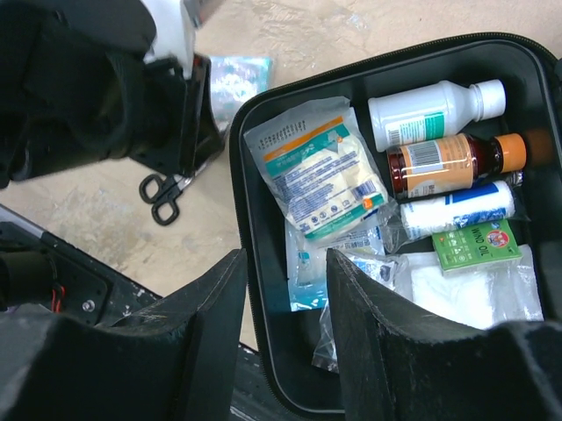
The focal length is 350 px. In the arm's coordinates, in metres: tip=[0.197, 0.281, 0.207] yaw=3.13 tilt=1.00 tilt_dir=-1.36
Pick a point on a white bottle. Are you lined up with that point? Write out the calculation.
White bottle: at (434, 111)
Going straight down, the gripper lands at: (350, 252)
Error right in the image ≈ 0.074 m
Error up in the image ≈ 0.109 m
Image right, in the arm's axes = (cos(yaw), sin(yaw)) = (cos(3.13), sin(3.13)) = (-1.000, 0.012)
Image up, in the arm's axes = (-sin(yaw), cos(yaw)) = (-0.012, -1.000)
Move = error right × image right + error up × image up = 0.074 × (-1.000, 0.012) + 0.109 × (-0.012, -1.000) = (-0.075, -0.108) m
Goal = tip + move = (0.197, 0.281) + (-0.075, -0.108) = (0.122, 0.173) m
Length of the move = √((-0.075)² + (-0.108)²) = 0.131 m
Lined up (within 0.02 m)? 0.131 ≥ 0.02, so no
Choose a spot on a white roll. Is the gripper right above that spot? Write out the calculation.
White roll: at (488, 202)
Going straight down, the gripper lands at: (350, 252)
Error right in the image ≈ 0.112 m
Error up in the image ≈ 0.039 m
Image right, in the arm's axes = (cos(yaw), sin(yaw)) = (cos(3.13), sin(3.13)) = (-1.000, 0.012)
Image up, in the arm's axes = (-sin(yaw), cos(yaw)) = (-0.012, -1.000)
Move = error right × image right + error up × image up = 0.112 × (-1.000, 0.012) + 0.039 × (-0.012, -1.000) = (-0.112, -0.038) m
Goal = tip + move = (0.197, 0.281) + (-0.112, -0.038) = (0.085, 0.243) m
Length of the move = √((-0.112)² + (-0.038)²) = 0.118 m
Lined up (within 0.02 m)? 0.118 ≥ 0.02, so no
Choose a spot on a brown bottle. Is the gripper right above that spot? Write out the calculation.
Brown bottle: at (432, 167)
Going straight down, the gripper lands at: (350, 252)
Error right in the image ≈ 0.071 m
Error up in the image ≈ 0.066 m
Image right, in the arm's axes = (cos(yaw), sin(yaw)) = (cos(3.13), sin(3.13)) = (-1.000, 0.012)
Image up, in the arm's axes = (-sin(yaw), cos(yaw)) = (-0.012, -1.000)
Move = error right × image right + error up × image up = 0.071 × (-1.000, 0.012) + 0.066 × (-0.012, -1.000) = (-0.072, -0.065) m
Goal = tip + move = (0.197, 0.281) + (-0.072, -0.065) = (0.125, 0.216) m
Length of the move = √((-0.072)² + (-0.065)²) = 0.097 m
Lined up (within 0.02 m)? 0.097 ≥ 0.02, so no
